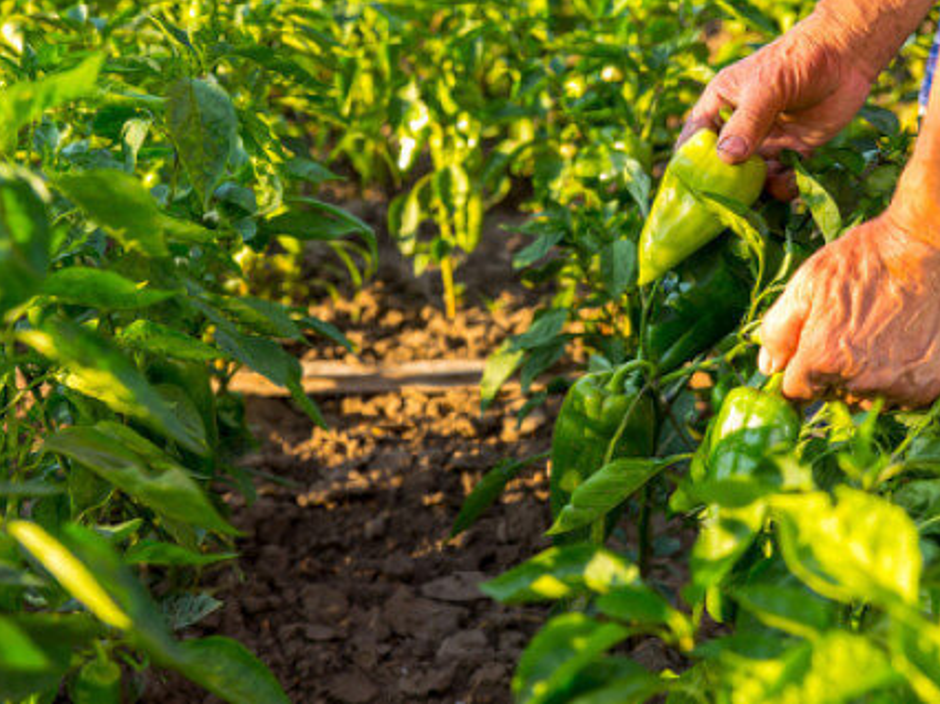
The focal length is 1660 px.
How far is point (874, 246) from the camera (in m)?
0.972
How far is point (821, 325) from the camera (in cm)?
96.6
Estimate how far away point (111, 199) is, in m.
0.790
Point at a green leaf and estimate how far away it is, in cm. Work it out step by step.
Location: (140, 475)
Opposite edges: (56, 431), (237, 530)
Size in pixels = √((237 - 56)² + (530 - 431)²) = 206 px
Real size ≈ 10.0 cm
Depth = focal length · real size / size in pixels = 1660 · 10.0 / 206 = 80.6 cm
